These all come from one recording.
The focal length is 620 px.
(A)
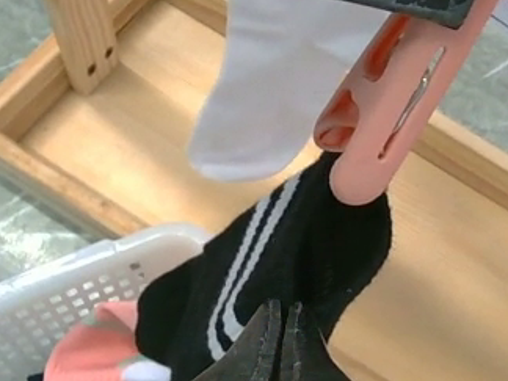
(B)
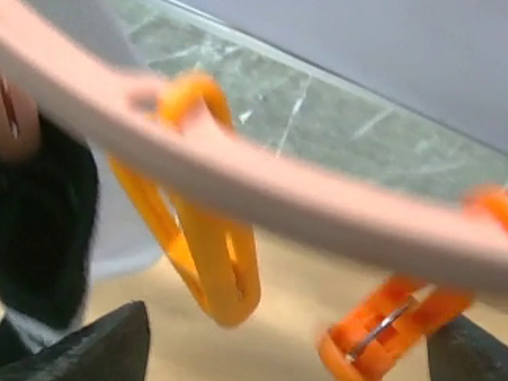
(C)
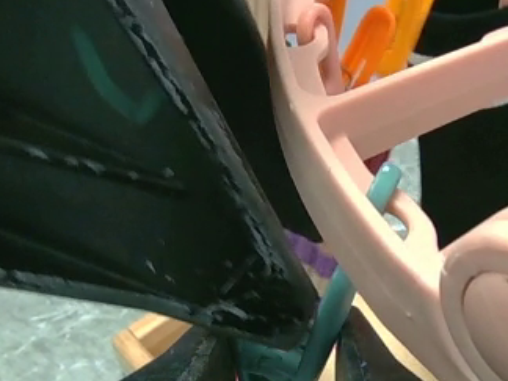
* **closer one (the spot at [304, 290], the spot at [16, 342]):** The spot at [304, 290]
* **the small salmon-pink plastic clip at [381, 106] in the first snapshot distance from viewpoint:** 13.3 centimeters
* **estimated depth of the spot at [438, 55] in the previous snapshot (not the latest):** 60.4 centimeters
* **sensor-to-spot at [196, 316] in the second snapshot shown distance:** 49.4 centimeters
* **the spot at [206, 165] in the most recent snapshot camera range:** 10.1 centimeters
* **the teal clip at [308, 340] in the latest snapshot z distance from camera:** 12.1 centimeters
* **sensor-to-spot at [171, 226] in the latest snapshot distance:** 10.6 centimeters
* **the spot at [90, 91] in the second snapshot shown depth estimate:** 10.5 centimeters
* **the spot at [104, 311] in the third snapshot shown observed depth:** 56.3 centimeters
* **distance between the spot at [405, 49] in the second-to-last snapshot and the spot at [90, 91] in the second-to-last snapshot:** 56.0 centimeters
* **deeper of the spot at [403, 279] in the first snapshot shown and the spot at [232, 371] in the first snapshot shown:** The spot at [403, 279] in the first snapshot shown
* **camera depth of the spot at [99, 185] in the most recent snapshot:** 10.4 centimeters
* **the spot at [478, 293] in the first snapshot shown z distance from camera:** 49.6 centimeters
